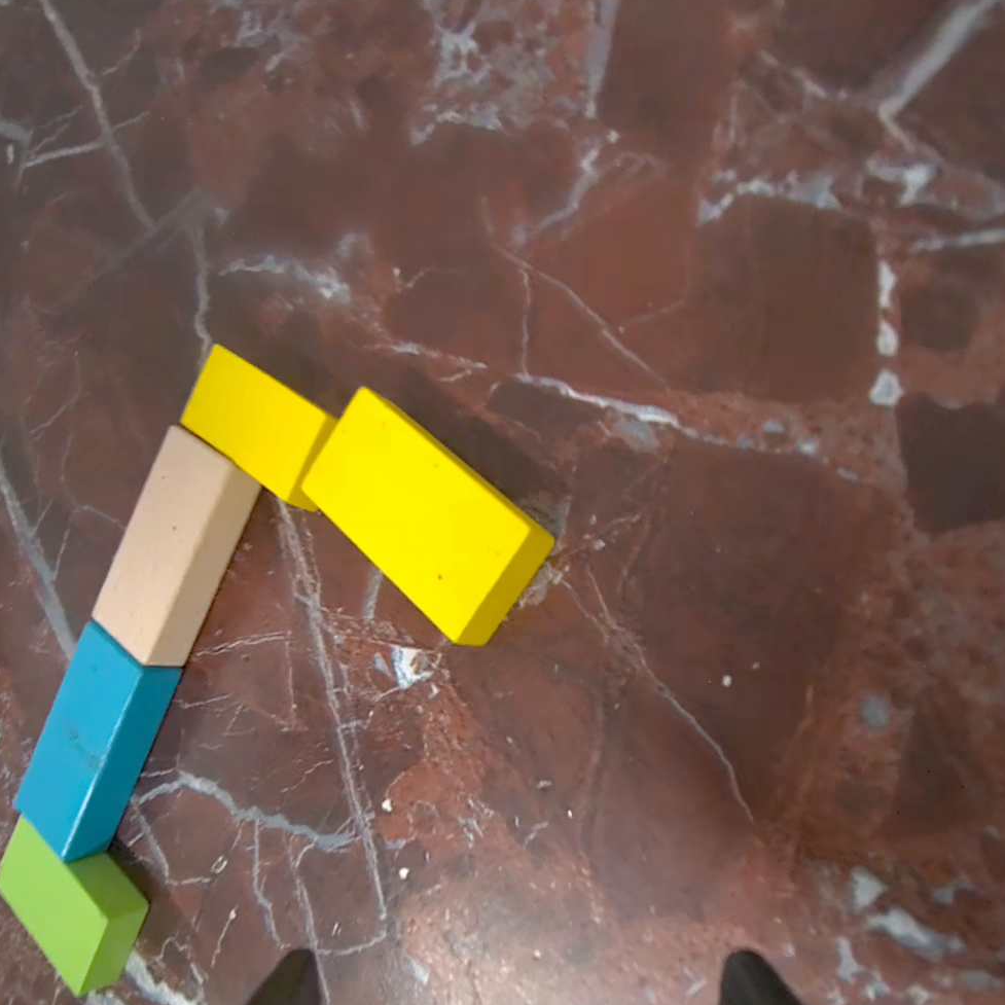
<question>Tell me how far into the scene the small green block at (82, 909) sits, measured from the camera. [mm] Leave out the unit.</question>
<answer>197</answer>
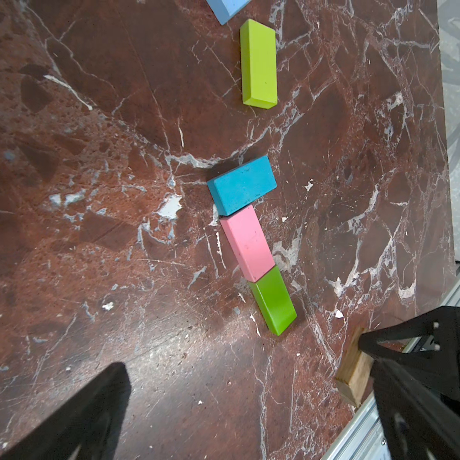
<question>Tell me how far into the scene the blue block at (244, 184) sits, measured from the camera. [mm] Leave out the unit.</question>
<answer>222</answer>
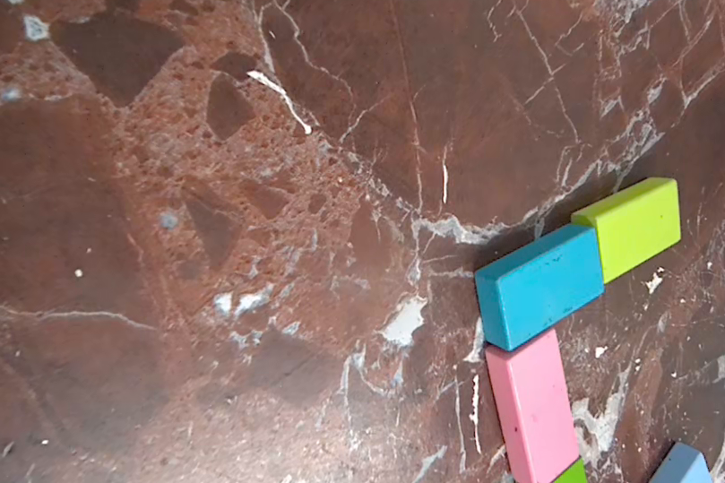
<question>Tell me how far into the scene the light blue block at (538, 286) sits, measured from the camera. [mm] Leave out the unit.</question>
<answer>247</answer>
